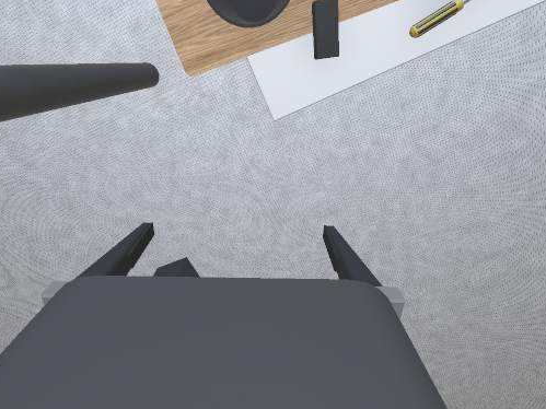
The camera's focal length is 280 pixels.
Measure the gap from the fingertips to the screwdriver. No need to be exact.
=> Around 41 cm, I'd say.
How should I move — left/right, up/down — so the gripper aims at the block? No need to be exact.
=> Adjust 9 cm to the right and 11 cm up.
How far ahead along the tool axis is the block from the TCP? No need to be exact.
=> Around 29 cm forward.
